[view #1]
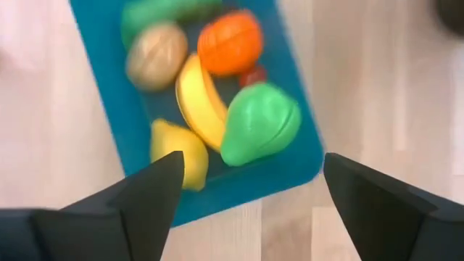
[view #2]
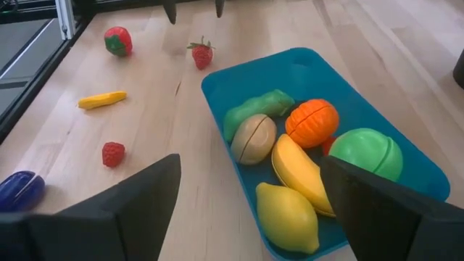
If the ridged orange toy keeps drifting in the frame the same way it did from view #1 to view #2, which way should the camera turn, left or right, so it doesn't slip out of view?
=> Right
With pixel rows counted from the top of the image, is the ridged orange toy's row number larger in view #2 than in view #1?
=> Yes
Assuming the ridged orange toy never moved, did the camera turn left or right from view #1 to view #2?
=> Left
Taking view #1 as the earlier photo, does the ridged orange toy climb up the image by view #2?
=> No
